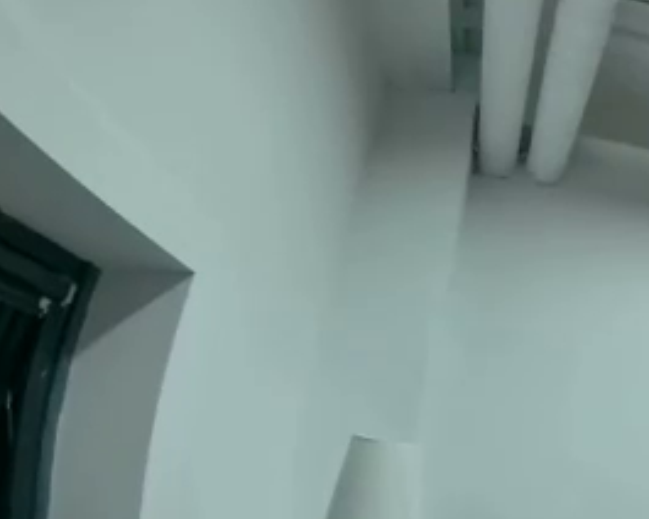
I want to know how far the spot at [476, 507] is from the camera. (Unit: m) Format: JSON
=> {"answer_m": 0.91}
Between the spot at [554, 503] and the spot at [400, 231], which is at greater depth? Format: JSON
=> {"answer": "spot at [400, 231]"}
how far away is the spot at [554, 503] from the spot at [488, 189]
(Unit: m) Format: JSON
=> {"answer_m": 1.27}
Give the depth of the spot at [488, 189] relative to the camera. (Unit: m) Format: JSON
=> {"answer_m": 1.49}
